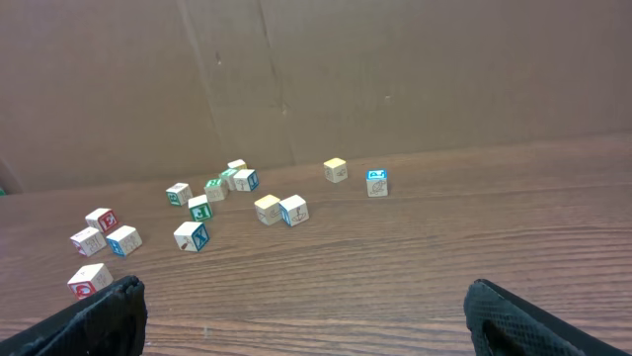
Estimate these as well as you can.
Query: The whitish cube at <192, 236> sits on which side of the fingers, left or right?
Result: left
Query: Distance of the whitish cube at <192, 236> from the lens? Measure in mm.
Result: 432
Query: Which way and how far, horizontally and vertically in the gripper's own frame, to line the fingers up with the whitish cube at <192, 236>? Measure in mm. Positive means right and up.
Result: [-166, -183]
